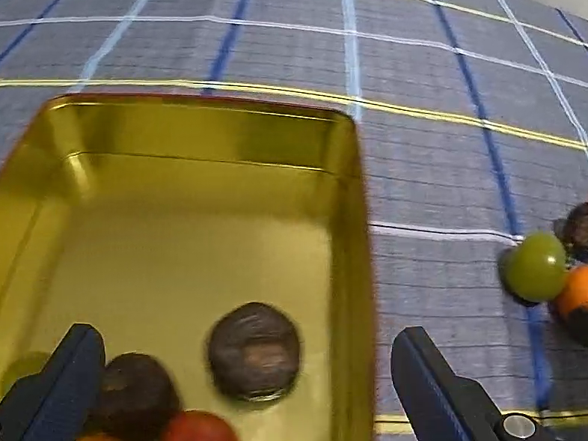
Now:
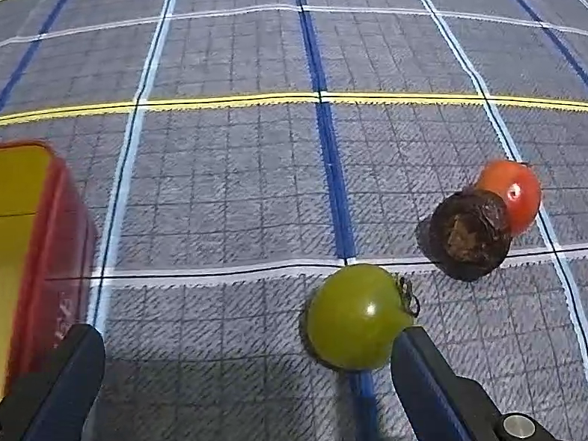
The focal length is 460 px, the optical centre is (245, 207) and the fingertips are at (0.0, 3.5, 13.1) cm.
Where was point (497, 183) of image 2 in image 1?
out of view
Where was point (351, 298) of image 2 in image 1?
[539, 253]
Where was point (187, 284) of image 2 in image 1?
[418, 236]
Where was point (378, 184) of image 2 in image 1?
[528, 191]
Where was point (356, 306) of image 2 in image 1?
[544, 259]
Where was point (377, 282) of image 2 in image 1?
[554, 246]
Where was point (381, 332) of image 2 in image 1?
[557, 273]
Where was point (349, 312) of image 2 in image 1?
[540, 262]
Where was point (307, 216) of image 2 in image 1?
[489, 203]
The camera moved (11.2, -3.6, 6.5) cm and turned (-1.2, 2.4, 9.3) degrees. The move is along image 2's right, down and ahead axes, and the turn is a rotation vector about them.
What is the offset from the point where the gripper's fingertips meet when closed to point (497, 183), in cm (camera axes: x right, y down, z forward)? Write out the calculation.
Match in image 1: out of view, so can't triangulate
Estimated depth ≈ 17.4 cm
Right of the camera ≈ 10.7 cm
Down from the camera ≈ -1.0 cm
Offset = (right, down, depth) - fingertips = (10.7, -1.0, 17.4) - (0.0, 3.5, 13.1) = (10.7, -4.5, 4.3) cm
Between the fingers? no
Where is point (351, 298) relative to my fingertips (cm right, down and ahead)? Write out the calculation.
Match in image 1: (539, 253)
Lens distortion: too large to triangulate
Estimated depth ≈ 14.0 cm
Right of the camera = (x - centre x) × depth / focal length = (351 - 245) × 14.0 / 460 = 3.2 cm
Down from the camera = (y - centre y) × depth / focal length = (298 - 207) × 14.0 / 460 = 2.8 cm
Offset = (right, down, depth) - fingertips = (3.2, 2.8, 14.0) - (0.0, 3.5, 13.1) = (3.2, -0.7, 0.9) cm
Between the fingers? maybe
